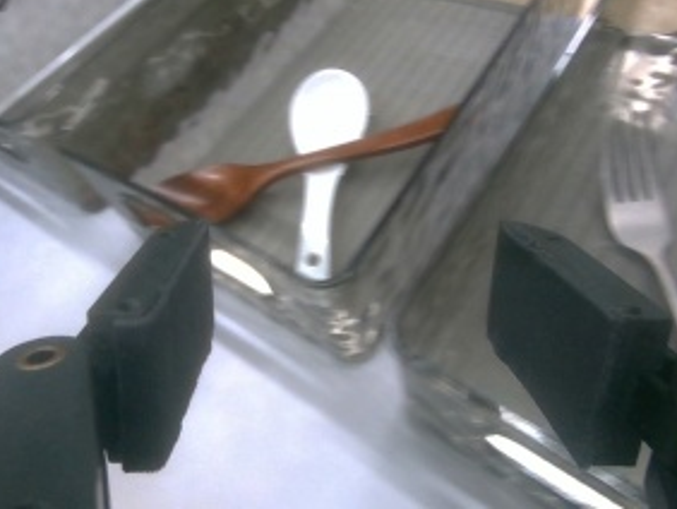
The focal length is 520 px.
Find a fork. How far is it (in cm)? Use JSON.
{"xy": [634, 207], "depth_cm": 23.7}
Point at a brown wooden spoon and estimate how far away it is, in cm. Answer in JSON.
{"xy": [214, 190], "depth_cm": 27.2}
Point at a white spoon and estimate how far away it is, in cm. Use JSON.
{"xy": [332, 97], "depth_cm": 28.9}
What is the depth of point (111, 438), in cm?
6.9
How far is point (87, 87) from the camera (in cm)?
27.0
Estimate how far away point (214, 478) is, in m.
0.210
